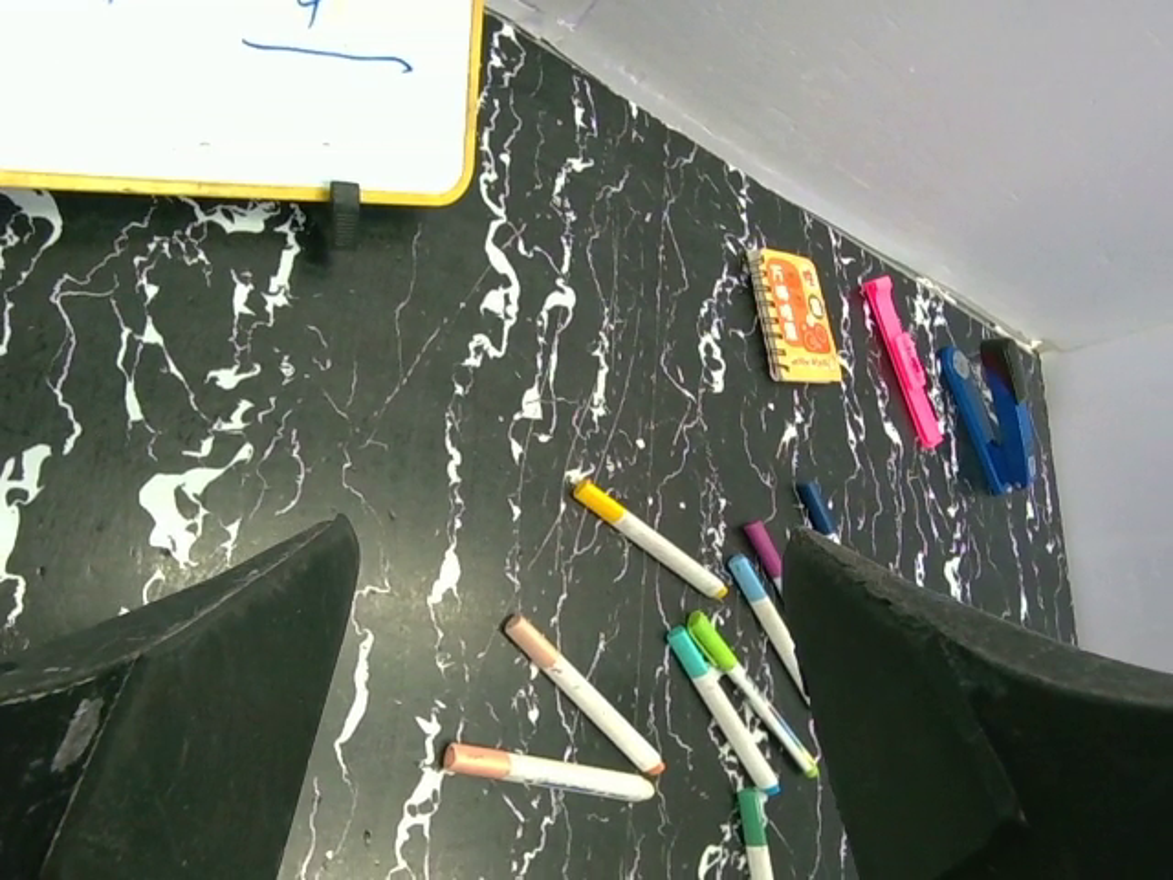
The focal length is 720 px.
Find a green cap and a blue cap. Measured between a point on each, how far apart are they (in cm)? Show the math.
Green cap: at (702, 631), depth ≈ 43.3 cm
Blue cap: at (739, 567), depth ≈ 46.5 cm
Gap in the image plane ≈ 4.4 cm
Depth gap = 46.5 - 43.3 = 3.2 cm
Total distance = sqrt(gap in the image plane^2 + depth gap^2) = sqrt(4.4^2 + 3.2^2) = 5.4 cm
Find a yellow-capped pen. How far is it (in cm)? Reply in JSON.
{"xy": [589, 494], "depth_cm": 40.8}
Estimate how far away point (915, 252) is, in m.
0.70
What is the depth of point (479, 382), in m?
0.39
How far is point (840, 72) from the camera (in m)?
0.51
